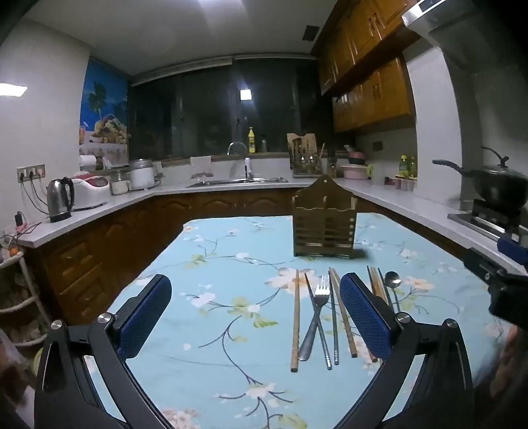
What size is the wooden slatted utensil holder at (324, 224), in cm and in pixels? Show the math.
True span ~ 19.4 cm
Edges: (323, 256), (325, 174)
Apparent span = sqrt((325 - 323)**2 + (256 - 174)**2) = 82 px
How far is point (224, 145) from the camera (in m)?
2.066
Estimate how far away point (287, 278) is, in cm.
37.4
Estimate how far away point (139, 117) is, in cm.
200.3
